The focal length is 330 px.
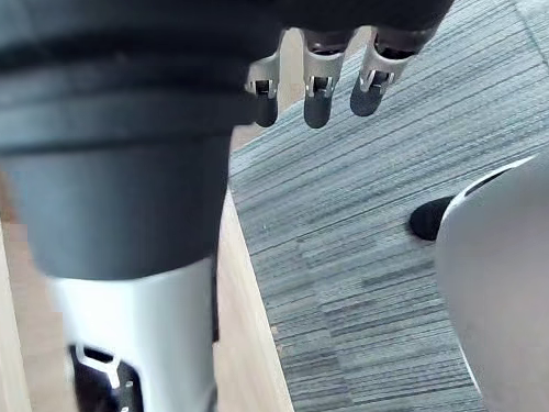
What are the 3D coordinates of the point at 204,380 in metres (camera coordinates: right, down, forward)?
(-0.014, 0.035, 0.067)

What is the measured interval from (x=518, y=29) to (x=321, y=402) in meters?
0.710

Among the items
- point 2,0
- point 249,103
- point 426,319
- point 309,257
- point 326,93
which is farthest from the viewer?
point 309,257

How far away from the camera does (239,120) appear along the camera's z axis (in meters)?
0.062

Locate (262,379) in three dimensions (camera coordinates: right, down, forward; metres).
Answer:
(-0.021, 0.316, 0.604)

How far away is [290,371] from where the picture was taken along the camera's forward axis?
636 mm

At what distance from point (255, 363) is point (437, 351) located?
31.1 cm

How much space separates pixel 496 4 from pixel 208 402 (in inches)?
27.85

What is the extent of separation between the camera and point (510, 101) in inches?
20.61

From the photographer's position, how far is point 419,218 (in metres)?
0.555

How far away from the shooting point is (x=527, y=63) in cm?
51.7

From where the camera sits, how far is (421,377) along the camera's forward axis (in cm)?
54.4

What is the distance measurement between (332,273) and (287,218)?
0.138 metres

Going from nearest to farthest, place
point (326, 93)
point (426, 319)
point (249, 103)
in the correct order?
point (249, 103)
point (326, 93)
point (426, 319)

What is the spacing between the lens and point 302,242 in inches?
25.52

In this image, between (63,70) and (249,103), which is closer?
(63,70)

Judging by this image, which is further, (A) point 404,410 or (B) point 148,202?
(A) point 404,410

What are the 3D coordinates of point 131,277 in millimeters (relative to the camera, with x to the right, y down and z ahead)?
(-22, 11, 51)

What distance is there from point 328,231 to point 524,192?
0.468 meters

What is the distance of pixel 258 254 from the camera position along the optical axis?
0.686 metres

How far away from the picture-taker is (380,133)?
0.603 meters

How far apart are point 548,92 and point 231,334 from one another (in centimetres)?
66.3
